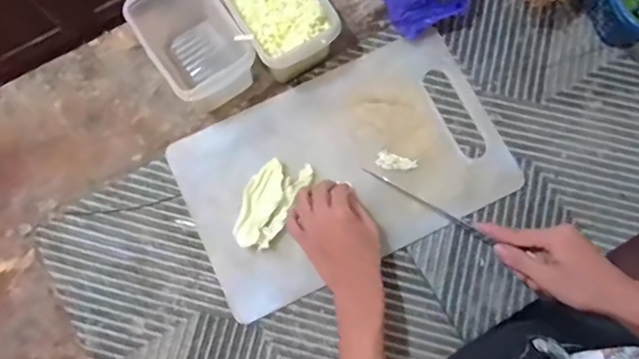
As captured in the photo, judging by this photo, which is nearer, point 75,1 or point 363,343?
point 363,343

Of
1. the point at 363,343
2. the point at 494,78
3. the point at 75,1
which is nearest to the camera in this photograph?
the point at 363,343

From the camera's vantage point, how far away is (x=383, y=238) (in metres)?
0.61

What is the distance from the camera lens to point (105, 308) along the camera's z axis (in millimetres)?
604

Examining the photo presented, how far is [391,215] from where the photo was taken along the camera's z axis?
2.036 ft

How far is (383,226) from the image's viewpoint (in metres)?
0.62

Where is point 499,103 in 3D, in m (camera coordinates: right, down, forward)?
(0.237, -0.100, 0.646)

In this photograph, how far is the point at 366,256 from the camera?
1.759 feet

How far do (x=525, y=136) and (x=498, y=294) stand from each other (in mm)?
208

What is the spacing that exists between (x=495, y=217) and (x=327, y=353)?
26.6 centimetres

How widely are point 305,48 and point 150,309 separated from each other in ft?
1.21

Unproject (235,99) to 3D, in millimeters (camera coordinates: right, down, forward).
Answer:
(-114, -108, 663)

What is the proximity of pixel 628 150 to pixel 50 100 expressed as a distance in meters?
0.77

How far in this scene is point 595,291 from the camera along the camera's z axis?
1.611 feet

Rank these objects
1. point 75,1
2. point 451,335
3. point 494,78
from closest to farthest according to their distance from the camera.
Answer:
point 451,335
point 494,78
point 75,1

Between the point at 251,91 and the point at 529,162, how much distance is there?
1.231 ft

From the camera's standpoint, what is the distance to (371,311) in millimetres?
507

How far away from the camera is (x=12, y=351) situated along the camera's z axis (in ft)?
1.99

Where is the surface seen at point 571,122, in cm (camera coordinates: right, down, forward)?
(33.2, -7.5, 64.5)

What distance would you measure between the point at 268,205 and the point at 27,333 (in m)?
0.34

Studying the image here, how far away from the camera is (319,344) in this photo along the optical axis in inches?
23.16

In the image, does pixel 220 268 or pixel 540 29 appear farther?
pixel 540 29

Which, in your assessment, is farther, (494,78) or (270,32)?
(494,78)
